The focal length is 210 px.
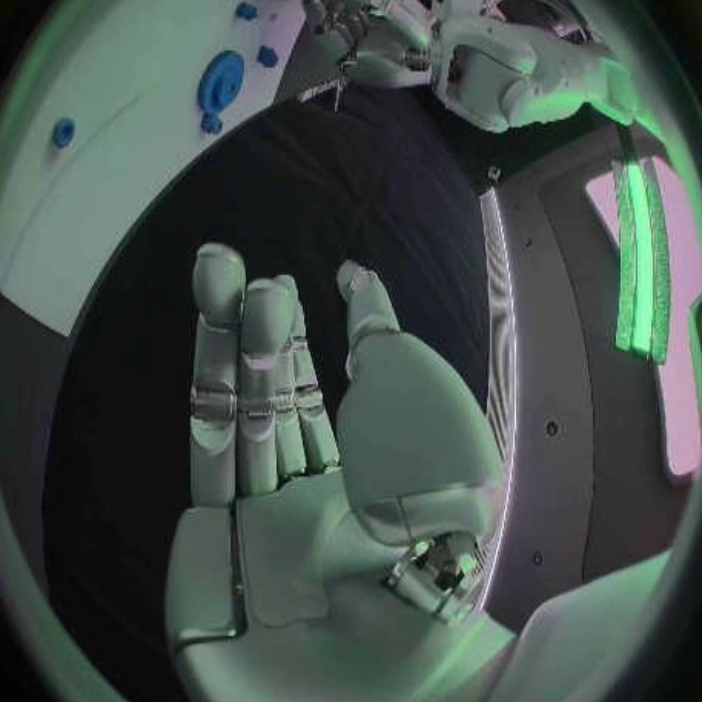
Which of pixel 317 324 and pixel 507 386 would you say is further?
pixel 507 386

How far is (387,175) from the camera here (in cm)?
101.5

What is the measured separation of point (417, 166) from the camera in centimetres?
125.4

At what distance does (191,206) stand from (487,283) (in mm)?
2275

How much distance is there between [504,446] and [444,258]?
4.244 ft

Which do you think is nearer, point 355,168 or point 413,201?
point 355,168

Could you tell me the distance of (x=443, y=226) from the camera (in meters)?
1.34

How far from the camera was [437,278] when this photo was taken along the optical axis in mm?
1177

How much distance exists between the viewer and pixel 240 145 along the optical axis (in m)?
0.55

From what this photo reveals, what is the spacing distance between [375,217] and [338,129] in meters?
0.45

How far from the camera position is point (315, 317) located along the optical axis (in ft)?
2.22

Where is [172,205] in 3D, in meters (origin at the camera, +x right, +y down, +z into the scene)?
(-0.525, -0.351, 0.416)

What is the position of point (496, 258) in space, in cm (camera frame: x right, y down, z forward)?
(160.3, -80.5, 186.8)

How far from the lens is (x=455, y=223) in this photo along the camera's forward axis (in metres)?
1.50

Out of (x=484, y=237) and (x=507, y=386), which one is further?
(x=484, y=237)

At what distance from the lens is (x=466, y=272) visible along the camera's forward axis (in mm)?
1487

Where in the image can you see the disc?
(220,83)

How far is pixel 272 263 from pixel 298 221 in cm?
17.2
